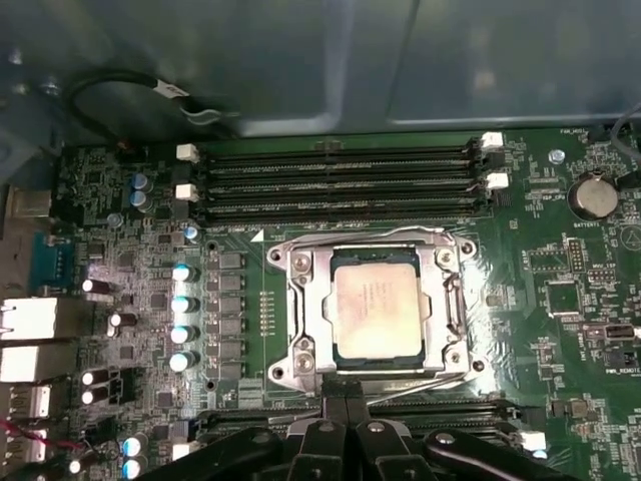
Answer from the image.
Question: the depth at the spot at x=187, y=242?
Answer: It's roughly 19.8 centimetres from the lens.

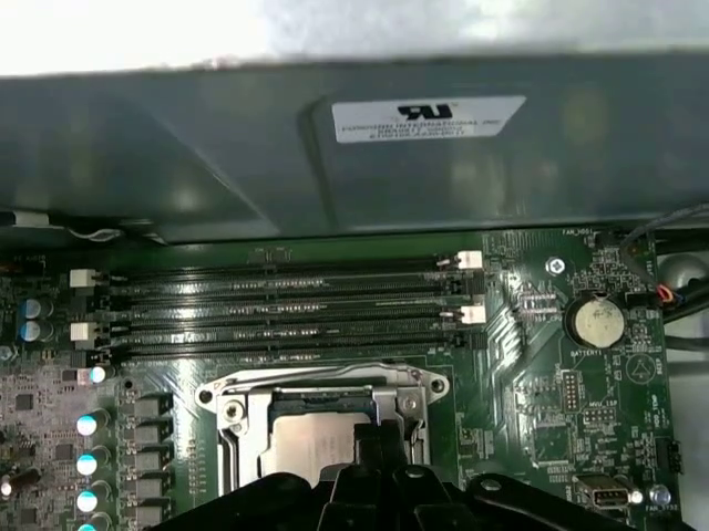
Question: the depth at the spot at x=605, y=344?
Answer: It's roughly 17.4 centimetres from the lens.

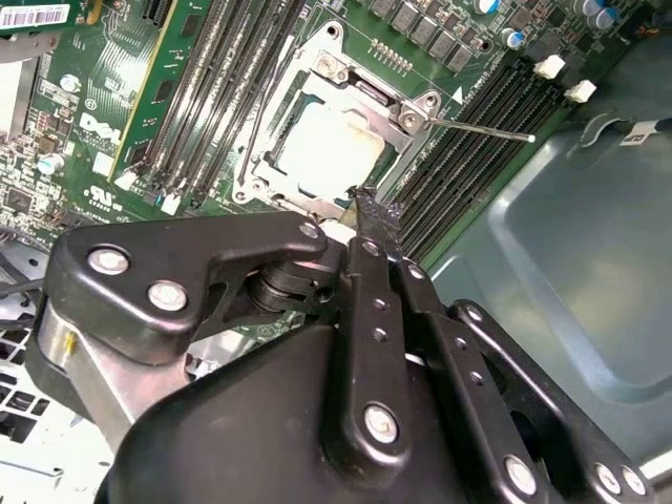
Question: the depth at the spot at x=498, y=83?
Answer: It's roughly 19.2 centimetres from the lens.

